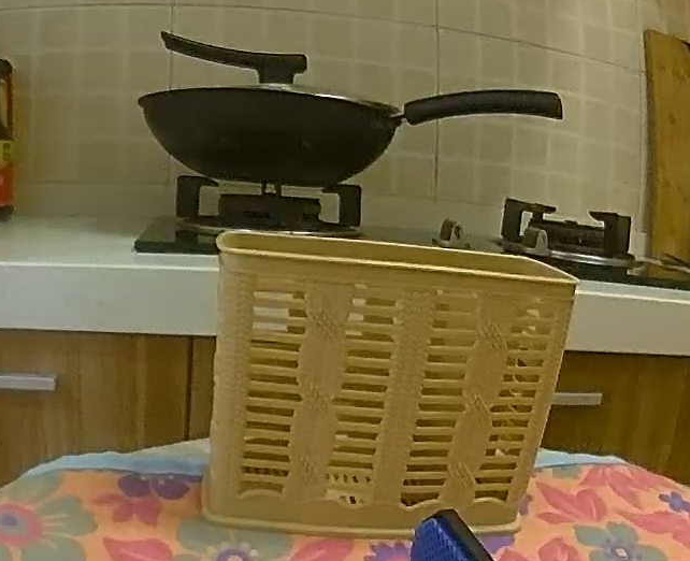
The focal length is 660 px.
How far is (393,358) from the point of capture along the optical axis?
0.32m

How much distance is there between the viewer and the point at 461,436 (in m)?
0.34

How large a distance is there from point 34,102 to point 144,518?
0.86 metres

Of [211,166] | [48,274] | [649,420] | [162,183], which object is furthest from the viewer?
[162,183]

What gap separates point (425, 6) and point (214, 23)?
36.6cm

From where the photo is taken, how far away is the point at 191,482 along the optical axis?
0.37 m

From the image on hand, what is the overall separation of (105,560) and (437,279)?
0.672 ft

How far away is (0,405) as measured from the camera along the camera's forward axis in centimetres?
46.3

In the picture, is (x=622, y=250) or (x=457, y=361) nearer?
(x=457, y=361)

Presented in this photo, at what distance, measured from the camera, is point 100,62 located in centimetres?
97.7

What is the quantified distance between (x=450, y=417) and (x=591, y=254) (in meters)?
0.57

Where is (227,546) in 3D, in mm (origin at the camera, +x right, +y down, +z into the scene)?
(-54, 132, 306)

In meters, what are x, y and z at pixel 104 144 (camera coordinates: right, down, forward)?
(-0.375, -0.225, 0.997)

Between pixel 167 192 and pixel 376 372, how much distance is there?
31.29 inches

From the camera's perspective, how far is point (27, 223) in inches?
31.62

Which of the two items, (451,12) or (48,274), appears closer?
(48,274)

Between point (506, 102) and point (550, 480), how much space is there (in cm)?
39.1

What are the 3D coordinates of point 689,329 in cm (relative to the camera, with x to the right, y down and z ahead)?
(34.3, 3.7, 58.4)

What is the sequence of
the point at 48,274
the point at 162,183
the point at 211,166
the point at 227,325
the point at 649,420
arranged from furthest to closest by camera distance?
the point at 162,183 > the point at 211,166 > the point at 649,420 > the point at 48,274 > the point at 227,325

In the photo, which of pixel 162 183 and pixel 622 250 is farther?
pixel 162 183

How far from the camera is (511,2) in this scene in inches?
44.18

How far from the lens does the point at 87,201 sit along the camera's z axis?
3.288 ft

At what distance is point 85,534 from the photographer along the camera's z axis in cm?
29.1
